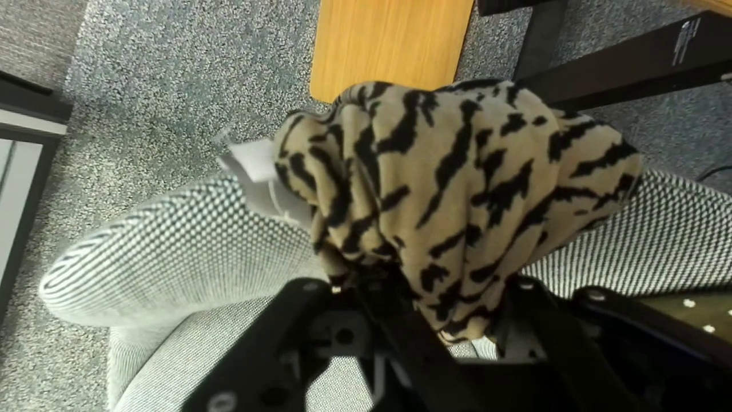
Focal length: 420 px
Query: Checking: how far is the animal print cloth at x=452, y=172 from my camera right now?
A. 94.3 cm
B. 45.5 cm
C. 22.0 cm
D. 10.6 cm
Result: D
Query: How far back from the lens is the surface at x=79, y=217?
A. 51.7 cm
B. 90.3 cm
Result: B
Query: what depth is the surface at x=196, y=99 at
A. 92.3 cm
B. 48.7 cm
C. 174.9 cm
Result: A
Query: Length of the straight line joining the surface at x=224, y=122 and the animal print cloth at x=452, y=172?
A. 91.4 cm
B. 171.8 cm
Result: A
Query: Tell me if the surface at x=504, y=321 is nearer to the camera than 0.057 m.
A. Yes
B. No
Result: B
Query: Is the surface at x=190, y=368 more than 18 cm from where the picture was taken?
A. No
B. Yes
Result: B
